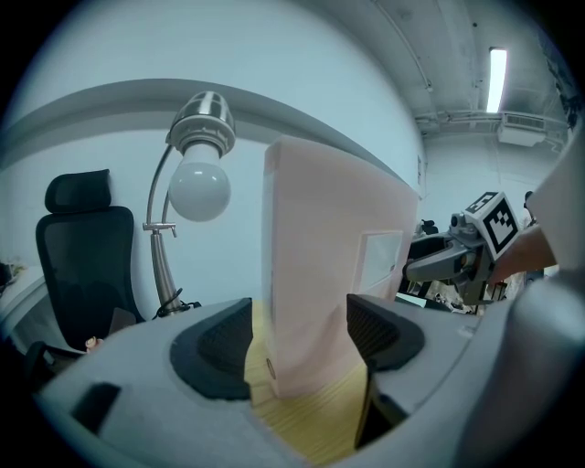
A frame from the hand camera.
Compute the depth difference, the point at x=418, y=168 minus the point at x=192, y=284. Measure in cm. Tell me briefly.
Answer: by 134.1cm
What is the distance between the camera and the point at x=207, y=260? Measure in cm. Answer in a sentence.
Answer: It's roughly 60.0cm from the lens.
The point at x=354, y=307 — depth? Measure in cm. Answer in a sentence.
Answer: I'd say 7.9cm.
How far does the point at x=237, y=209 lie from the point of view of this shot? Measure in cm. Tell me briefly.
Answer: Around 63.6cm.
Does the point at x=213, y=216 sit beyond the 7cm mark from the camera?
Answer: yep
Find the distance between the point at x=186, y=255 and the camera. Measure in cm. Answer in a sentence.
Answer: The depth is 54.0cm.
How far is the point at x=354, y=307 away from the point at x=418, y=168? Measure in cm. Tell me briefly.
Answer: Straight line: 312.2cm.
